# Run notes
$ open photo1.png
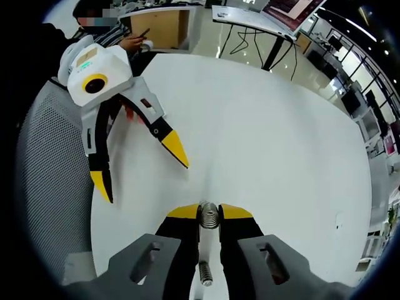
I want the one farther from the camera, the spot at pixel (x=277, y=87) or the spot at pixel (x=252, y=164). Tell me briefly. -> The spot at pixel (x=277, y=87) is deeper.
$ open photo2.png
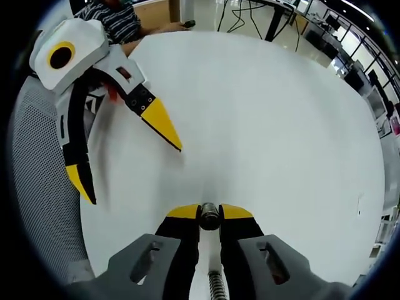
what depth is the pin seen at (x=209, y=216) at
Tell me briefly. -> I'd estimate 9.1 cm.
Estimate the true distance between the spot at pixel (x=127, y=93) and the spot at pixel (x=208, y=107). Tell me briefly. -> My estimate is 10.8 cm.
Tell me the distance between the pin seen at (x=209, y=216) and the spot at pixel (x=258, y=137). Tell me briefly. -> Close to 11.7 cm.
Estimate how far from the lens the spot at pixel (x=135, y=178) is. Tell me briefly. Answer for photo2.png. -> About 14.0 cm.
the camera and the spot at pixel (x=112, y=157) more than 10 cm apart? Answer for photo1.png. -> yep
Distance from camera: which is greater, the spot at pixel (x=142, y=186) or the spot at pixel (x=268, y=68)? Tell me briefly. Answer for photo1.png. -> Probably the spot at pixel (x=268, y=68).
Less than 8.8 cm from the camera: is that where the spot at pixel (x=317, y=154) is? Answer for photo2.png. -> nope
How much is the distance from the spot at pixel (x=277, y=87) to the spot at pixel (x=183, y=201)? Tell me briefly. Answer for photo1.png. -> 38.5 cm
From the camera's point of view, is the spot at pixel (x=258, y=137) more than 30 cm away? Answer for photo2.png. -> nope
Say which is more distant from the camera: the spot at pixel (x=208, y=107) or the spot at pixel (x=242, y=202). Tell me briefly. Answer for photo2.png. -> The spot at pixel (x=208, y=107) sits farther back.
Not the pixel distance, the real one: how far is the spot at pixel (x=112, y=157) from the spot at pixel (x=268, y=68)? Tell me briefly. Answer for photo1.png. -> It's about 72.4 cm.
